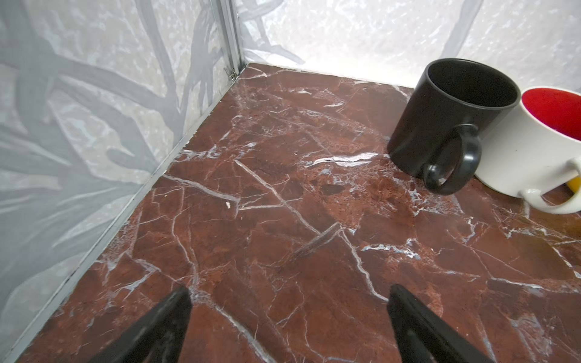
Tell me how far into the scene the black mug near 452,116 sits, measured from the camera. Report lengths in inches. Around 7.3 in
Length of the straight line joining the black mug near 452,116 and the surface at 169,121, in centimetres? Around 37.2 cm
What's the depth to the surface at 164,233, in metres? Around 0.213 m
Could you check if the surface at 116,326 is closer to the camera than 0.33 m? Yes
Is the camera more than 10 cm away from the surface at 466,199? Yes
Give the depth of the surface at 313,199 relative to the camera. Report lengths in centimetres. Around 23.5 cm
